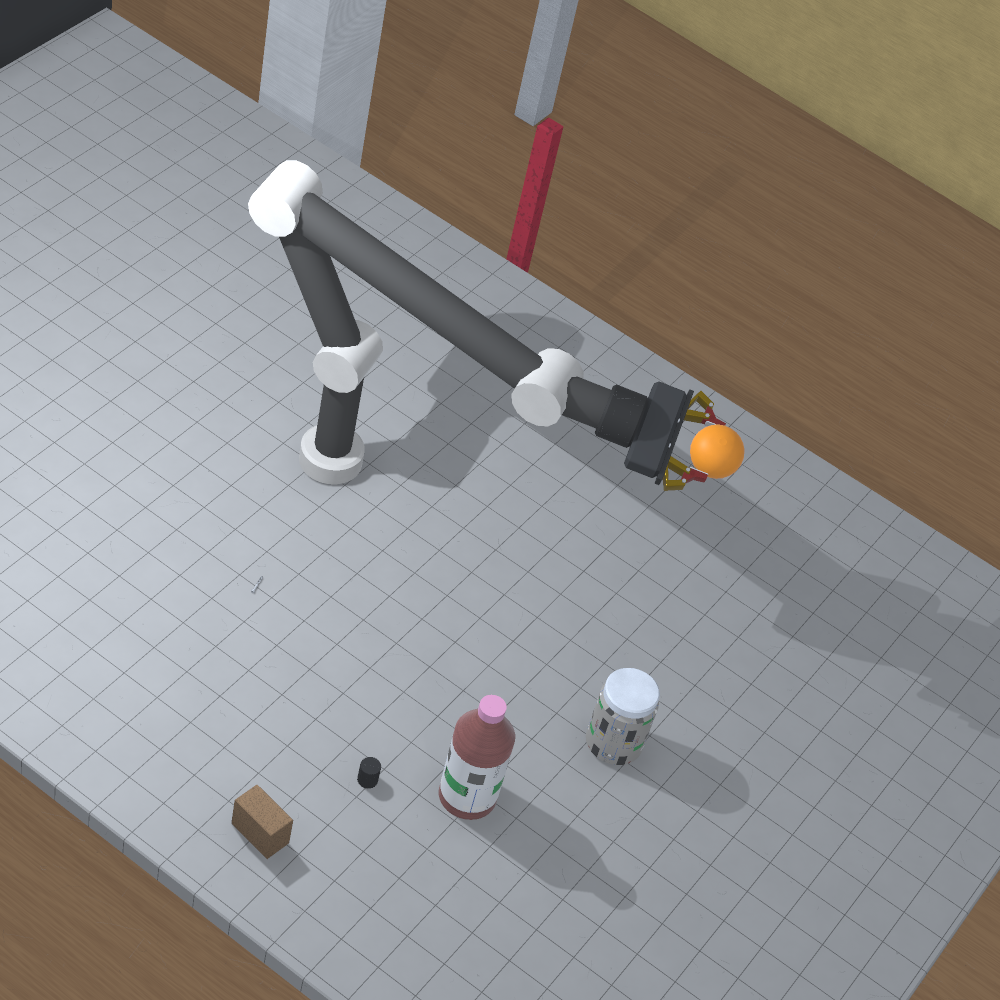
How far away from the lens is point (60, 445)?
2.80m

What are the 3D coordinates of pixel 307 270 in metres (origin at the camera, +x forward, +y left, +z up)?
(2.611, 0.229, 0.272)

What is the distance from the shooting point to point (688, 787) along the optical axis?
261.1 centimetres

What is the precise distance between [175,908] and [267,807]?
3.313 feet

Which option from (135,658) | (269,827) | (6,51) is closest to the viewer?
(269,827)

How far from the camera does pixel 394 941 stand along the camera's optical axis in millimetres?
2408

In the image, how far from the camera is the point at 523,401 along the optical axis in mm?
2536

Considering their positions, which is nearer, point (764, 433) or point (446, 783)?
point (446, 783)

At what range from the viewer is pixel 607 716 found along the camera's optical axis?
8.378ft

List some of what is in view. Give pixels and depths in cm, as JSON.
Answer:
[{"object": "cap", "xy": [369, 772], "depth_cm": 251.3}, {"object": "bottle", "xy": [477, 760], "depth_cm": 244.1}]

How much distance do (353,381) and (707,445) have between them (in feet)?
1.49

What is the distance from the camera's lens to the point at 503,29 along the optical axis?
4991mm

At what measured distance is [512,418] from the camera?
116.69 inches

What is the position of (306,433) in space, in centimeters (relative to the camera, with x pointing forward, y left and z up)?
(283.6, 24.9, 8.6)

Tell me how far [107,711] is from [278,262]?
80.7cm

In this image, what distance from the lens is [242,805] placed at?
2.43 meters

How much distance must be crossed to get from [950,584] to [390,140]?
7.010ft

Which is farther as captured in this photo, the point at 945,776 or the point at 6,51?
the point at 6,51
